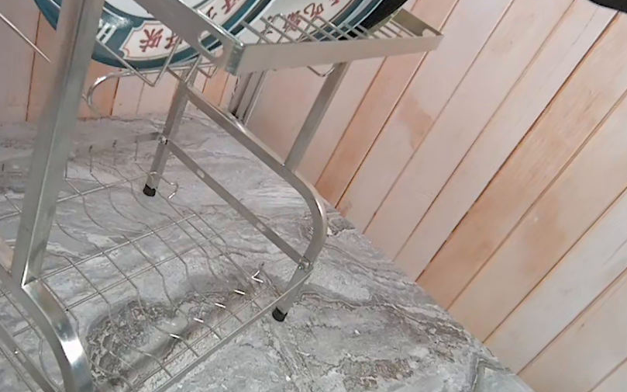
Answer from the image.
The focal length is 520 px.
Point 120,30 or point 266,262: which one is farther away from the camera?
point 266,262
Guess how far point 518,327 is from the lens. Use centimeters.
approximately 80.1 centimetres
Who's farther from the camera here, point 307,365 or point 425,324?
point 425,324
